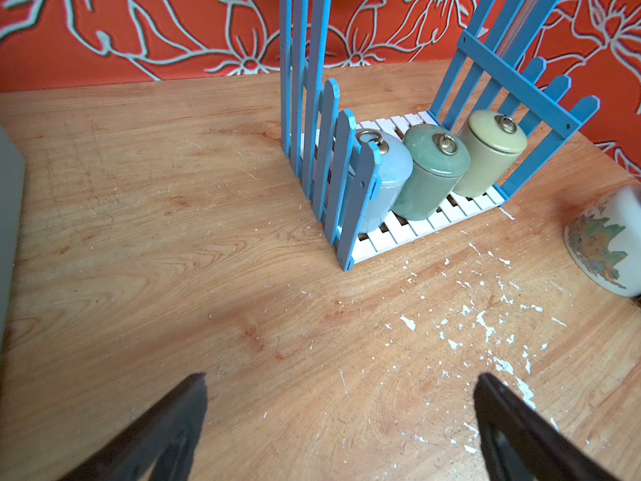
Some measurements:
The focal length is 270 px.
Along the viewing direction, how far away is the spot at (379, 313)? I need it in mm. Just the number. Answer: 297
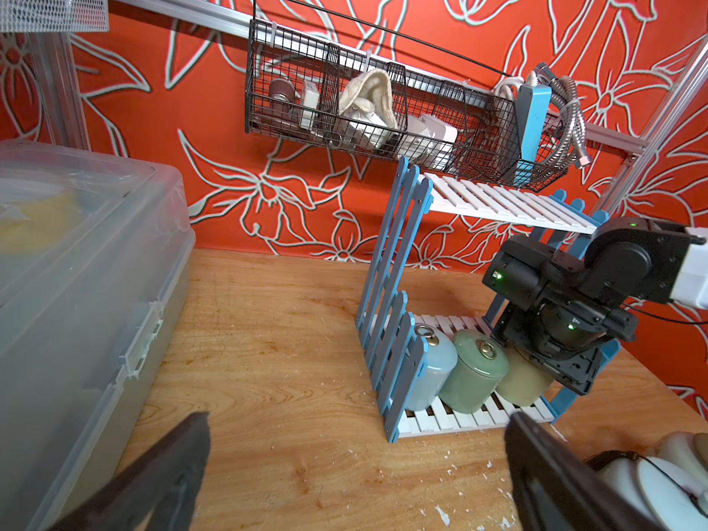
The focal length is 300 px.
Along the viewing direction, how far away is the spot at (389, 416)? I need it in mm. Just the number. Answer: 392
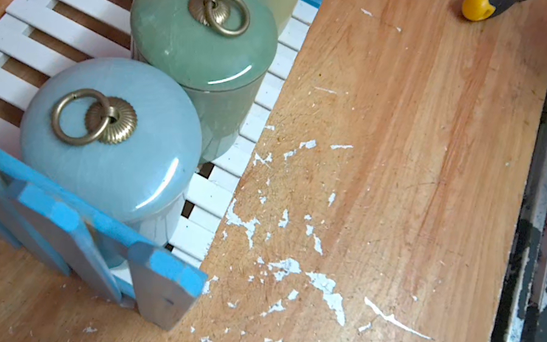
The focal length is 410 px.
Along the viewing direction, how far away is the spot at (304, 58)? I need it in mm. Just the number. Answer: 374
